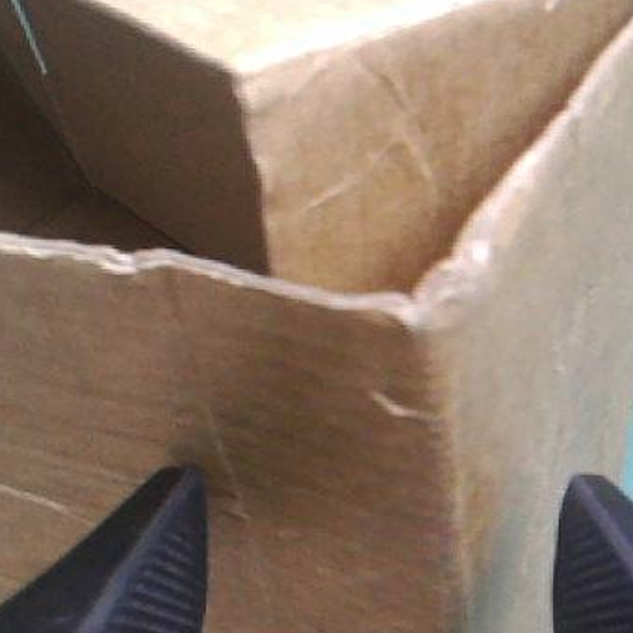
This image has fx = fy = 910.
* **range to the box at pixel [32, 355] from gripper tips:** 5.3 cm.
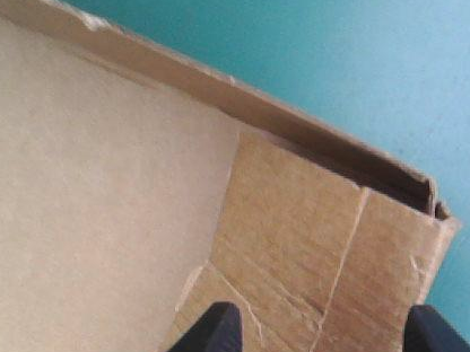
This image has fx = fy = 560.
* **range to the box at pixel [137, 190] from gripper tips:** 19.9 cm.
